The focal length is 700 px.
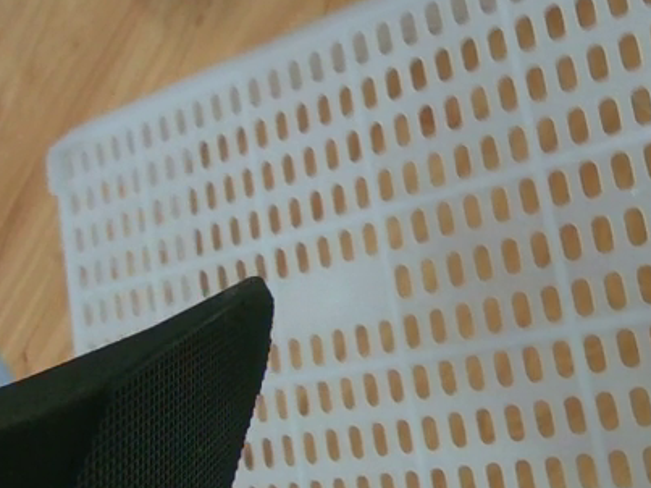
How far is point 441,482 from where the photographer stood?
218 mm

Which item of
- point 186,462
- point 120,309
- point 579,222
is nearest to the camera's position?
point 186,462

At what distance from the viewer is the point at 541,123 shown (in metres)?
0.195

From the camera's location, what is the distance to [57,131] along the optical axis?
0.502 meters

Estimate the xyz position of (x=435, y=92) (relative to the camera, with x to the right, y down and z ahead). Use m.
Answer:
(0.034, -0.047, 0.214)

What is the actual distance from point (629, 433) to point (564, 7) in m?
0.121

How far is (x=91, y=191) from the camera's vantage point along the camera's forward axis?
317mm

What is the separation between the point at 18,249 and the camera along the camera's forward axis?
52.5 centimetres

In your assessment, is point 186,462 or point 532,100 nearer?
point 186,462

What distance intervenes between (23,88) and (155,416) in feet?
1.560

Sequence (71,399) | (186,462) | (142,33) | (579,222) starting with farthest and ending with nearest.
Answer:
(142,33) > (579,222) > (186,462) > (71,399)

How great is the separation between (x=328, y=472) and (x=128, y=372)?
15.3 cm

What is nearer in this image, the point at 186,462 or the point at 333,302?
the point at 186,462

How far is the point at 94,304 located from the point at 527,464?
0.197m

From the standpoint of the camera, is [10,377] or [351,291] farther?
[10,377]

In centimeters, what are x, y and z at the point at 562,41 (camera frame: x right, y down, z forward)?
(6.7, -5.8, 18.8)

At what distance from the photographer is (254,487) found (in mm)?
261

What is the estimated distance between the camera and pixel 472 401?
0.207 m

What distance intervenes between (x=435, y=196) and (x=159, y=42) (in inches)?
11.29

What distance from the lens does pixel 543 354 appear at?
19.3cm

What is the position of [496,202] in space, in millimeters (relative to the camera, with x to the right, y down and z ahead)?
(51, -12, 204)

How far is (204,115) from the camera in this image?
27.6cm
